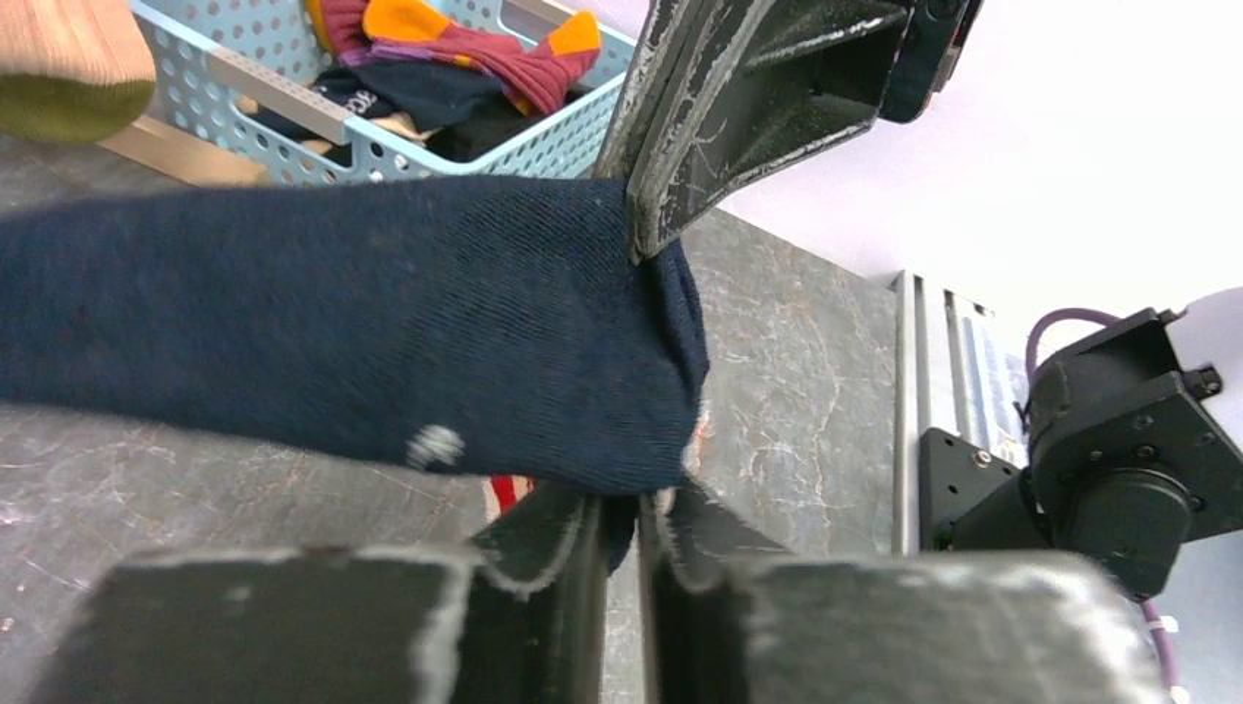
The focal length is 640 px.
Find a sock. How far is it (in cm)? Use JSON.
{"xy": [367, 330], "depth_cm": 7.6}
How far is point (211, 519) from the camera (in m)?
0.24
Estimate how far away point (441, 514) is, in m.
0.27
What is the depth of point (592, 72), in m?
0.52
